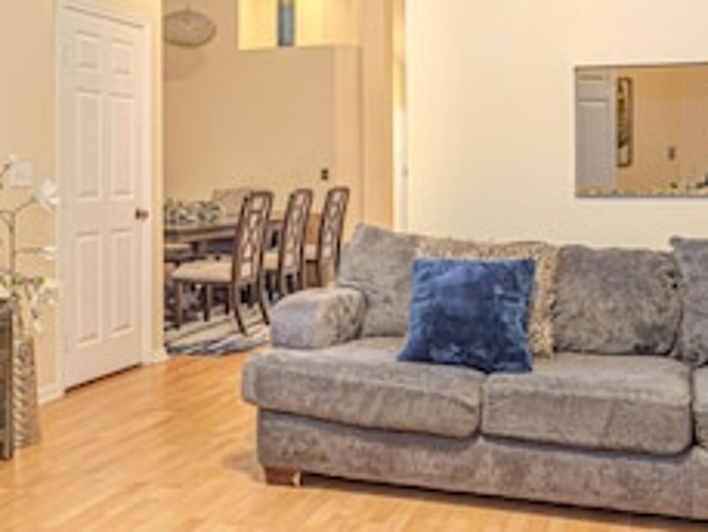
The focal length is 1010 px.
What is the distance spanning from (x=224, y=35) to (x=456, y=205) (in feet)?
17.5

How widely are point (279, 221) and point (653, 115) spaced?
12.1 ft

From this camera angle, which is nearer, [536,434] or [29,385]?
[536,434]

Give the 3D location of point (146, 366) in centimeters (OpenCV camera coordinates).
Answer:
(-117, 55, 569)

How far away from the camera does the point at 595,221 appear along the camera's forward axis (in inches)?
170

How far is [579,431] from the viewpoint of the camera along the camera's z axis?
10.6 ft

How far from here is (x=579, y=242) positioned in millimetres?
4333

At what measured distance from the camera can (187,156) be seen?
947 centimetres

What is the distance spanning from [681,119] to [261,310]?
3845 mm

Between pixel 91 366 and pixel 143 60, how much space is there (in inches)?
68.4

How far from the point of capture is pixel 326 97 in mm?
8880

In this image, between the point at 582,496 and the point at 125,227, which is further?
the point at 125,227

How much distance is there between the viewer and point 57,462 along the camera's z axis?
386 centimetres

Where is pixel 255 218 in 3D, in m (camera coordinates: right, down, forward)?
(-0.67, -0.34, 6.75)

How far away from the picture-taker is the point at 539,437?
329 centimetres

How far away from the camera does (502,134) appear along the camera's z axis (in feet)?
14.5

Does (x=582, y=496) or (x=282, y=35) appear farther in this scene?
(x=282, y=35)

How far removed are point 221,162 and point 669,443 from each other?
6722 millimetres

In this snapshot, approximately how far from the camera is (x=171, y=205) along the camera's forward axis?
846cm

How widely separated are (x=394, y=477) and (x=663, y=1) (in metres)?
2.24

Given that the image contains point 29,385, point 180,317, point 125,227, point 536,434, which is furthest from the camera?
point 180,317

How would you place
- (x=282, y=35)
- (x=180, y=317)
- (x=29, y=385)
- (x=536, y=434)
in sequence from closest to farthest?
(x=536, y=434)
(x=29, y=385)
(x=180, y=317)
(x=282, y=35)

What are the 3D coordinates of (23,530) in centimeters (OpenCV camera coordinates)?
(-102, 80, 315)
